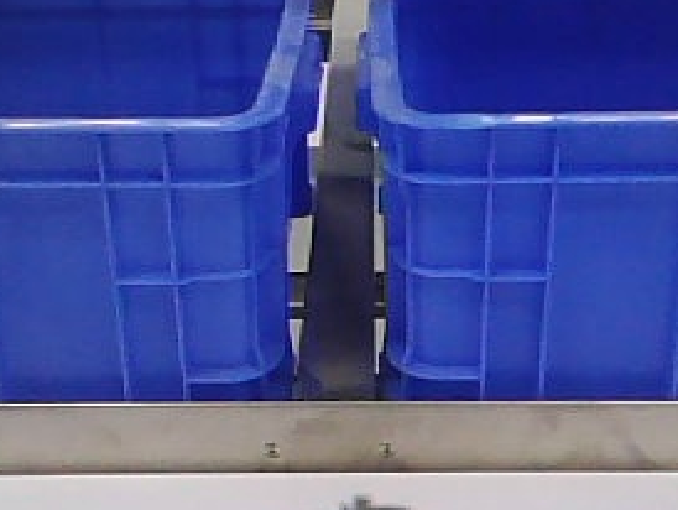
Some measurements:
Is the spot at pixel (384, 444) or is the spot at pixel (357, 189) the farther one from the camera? It would be the spot at pixel (357, 189).
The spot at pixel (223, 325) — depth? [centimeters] I'd estimate 57.9 cm.
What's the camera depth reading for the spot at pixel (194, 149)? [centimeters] I'd say 53.5 cm.
